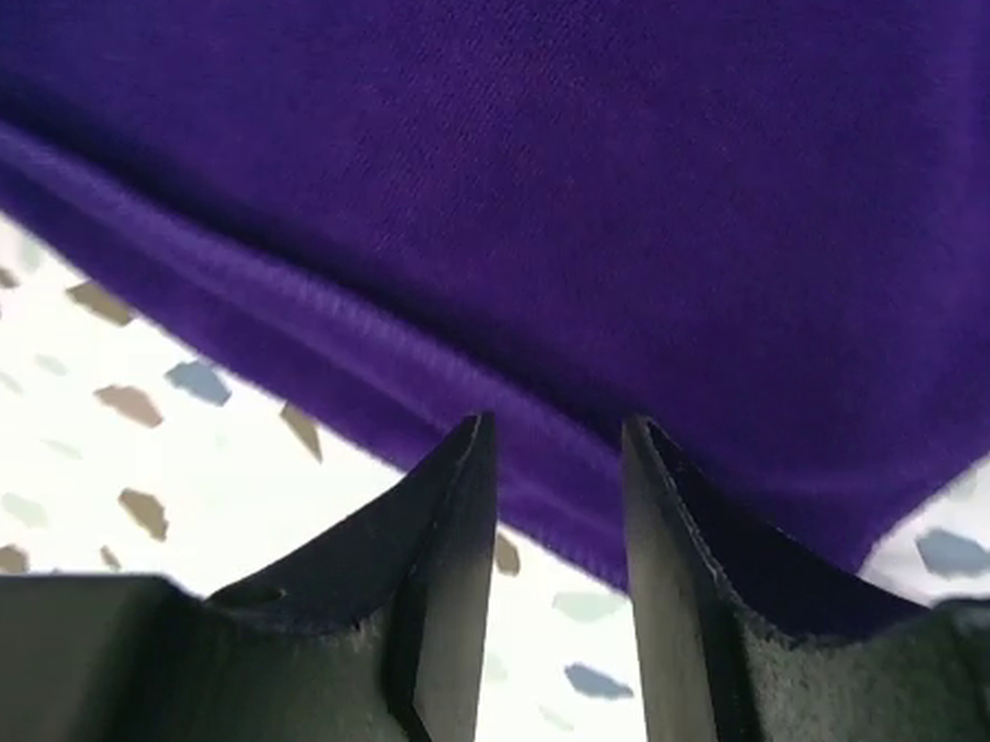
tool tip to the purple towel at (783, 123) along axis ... 4.7 centimeters.
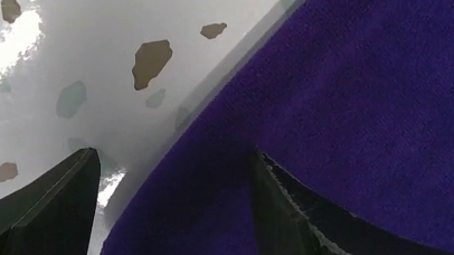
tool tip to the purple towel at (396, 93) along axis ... 2.2 centimeters.
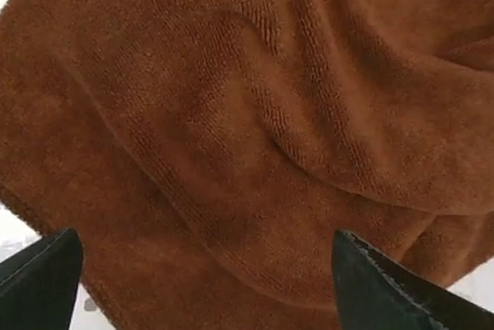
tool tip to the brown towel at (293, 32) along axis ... 8.1 centimeters.
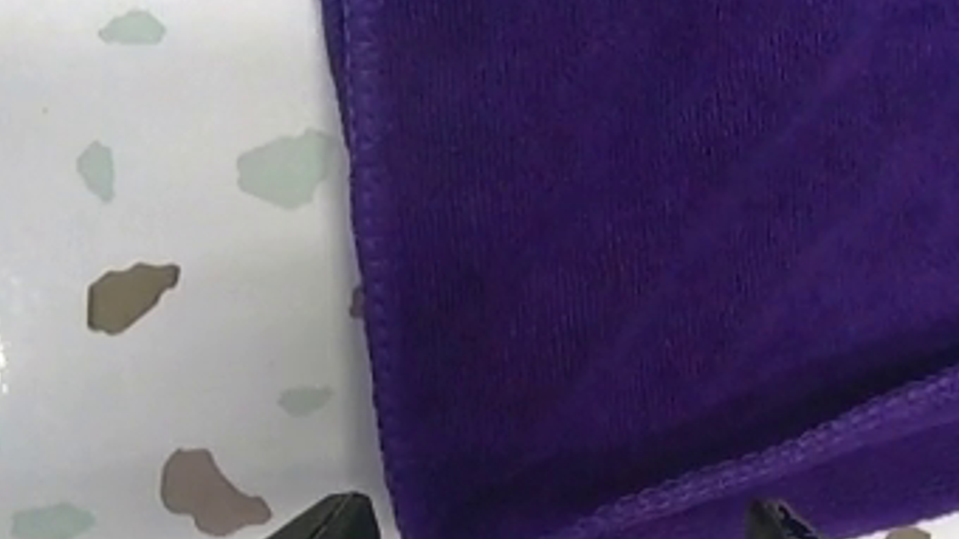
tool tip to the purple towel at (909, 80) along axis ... 8.9 centimeters.
